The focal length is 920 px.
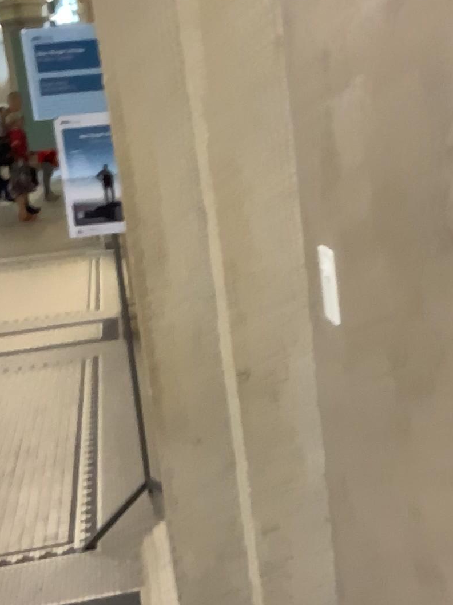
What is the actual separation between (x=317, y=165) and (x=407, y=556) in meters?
0.71

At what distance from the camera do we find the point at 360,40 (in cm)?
132

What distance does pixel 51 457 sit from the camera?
13.8 feet

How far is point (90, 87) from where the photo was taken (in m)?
3.16

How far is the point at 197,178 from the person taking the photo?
2.04m

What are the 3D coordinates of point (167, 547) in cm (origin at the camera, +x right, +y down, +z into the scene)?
(-14, 59, 225)

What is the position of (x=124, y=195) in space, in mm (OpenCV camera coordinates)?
(-220, -231, 1993)

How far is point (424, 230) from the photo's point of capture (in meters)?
1.18

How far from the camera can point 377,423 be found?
1.55 m

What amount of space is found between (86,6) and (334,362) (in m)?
0.90

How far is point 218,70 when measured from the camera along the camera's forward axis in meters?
1.83

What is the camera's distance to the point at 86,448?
13.8 feet

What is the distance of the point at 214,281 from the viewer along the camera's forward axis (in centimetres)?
200

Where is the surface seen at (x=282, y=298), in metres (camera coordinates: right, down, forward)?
(0.12, -0.01, 1.93)

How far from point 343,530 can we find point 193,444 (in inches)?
16.3
